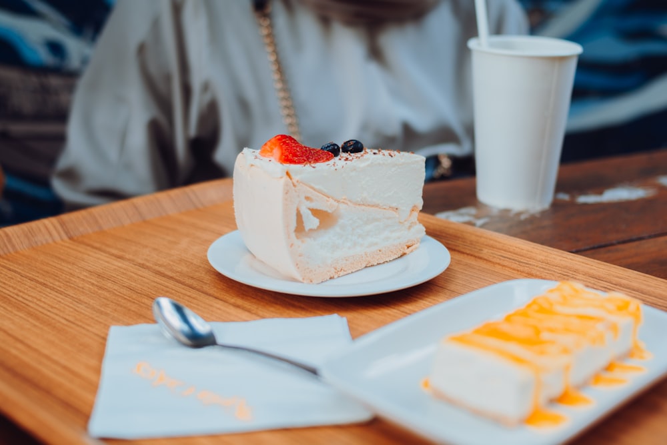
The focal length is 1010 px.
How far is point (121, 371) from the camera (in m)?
0.58
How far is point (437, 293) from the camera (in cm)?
69.5
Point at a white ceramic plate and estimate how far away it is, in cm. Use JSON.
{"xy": [341, 286], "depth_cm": 67.9}
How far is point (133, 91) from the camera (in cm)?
122.5
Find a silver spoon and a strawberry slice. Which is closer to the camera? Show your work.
Silver spoon: pixel (201, 330), depth ≈ 60.8 cm
Strawberry slice: pixel (293, 151), depth ≈ 71.9 cm
Comparison: 60.8 < 71.9
Closer to the camera: silver spoon
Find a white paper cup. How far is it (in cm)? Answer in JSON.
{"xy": [521, 117], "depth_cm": 89.7}
